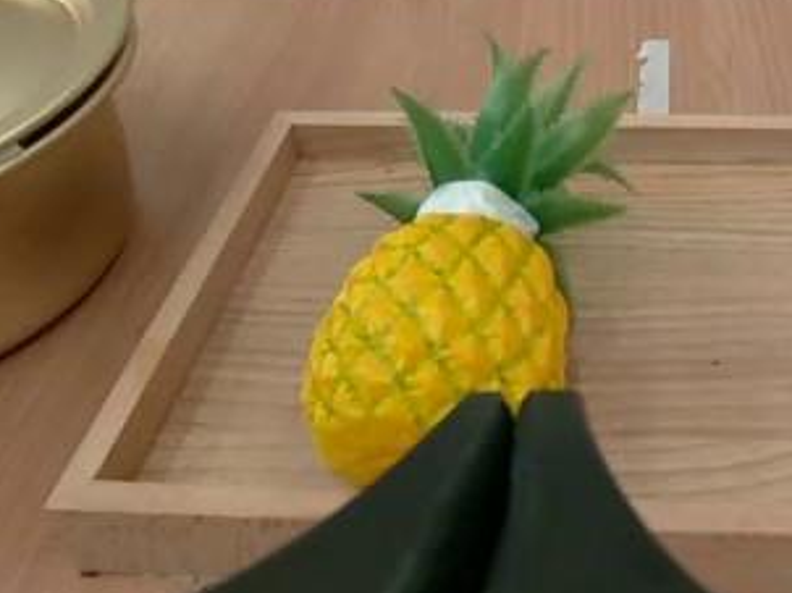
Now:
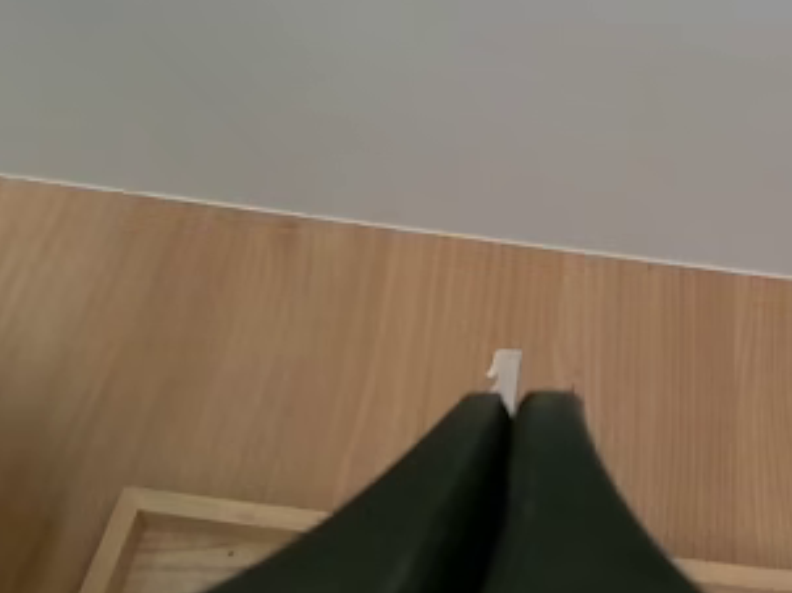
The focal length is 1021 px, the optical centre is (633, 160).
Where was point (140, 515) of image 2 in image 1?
[293, 132]
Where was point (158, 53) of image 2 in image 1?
out of view
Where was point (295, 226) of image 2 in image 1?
out of view
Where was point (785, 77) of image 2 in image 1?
out of view
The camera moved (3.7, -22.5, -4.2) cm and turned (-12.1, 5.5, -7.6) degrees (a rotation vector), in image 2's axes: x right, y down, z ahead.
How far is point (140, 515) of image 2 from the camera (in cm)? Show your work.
In image 1: (293, 132)
Lens distortion: small
Without the rotation = (293, 132) rotated by (12.1, -5.5, 7.6) degrees = (188, -149)
Disparity in y = -149 - 515 = -664 px
Pixels from centre = -149 - 160 = -309 px
Depth = (focal length * move down - pixels from centre * move ahead) / disparity = (1021 * (-22.5) - (-309) * (-4.2)) / (-664) = (-22972.5 - 1297.8) / (-664) = -24270.3 / (-664) = 36.6 cm
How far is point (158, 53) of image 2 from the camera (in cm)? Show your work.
In image 1: out of view, so can't triangulate
Depth by eye: about 40.2 cm
